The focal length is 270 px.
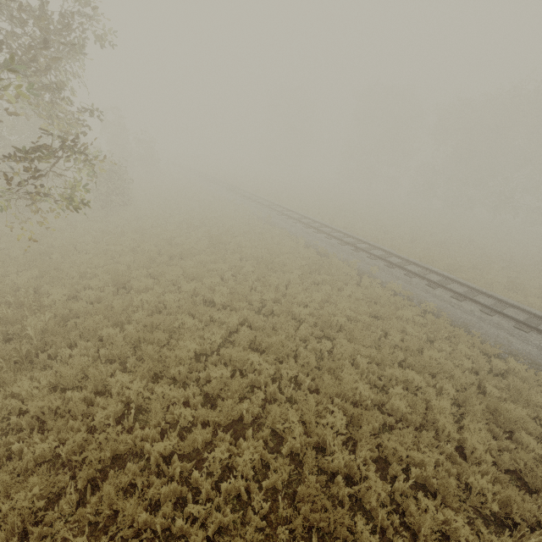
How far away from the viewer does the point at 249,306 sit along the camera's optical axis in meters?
10.4

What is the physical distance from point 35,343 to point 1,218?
1243 centimetres

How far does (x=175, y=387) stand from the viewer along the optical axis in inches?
260

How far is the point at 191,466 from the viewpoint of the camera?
5270mm

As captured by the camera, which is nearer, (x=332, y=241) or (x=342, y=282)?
(x=342, y=282)

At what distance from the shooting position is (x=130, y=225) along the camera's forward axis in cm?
1633

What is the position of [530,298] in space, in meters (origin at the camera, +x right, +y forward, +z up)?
(13.29, 13.88, -1.41)

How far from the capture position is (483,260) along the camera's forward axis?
20.2 metres

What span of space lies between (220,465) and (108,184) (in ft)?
61.0

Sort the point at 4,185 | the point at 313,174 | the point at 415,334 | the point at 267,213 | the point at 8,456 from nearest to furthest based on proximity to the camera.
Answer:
the point at 8,456
the point at 415,334
the point at 4,185
the point at 267,213
the point at 313,174

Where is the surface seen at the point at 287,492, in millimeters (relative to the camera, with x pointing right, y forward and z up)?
(312, 5125, -4188)

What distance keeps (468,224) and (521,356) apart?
2908 cm

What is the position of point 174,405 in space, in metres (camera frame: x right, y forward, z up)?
(-2.14, 6.04, -2.99)

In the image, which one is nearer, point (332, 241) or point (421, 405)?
point (421, 405)

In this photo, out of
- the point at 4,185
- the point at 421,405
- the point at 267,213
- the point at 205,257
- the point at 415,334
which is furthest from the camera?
the point at 267,213

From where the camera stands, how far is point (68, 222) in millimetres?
15797

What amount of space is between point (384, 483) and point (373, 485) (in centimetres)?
58

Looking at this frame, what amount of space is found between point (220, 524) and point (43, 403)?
4097 mm

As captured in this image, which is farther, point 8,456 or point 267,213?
point 267,213
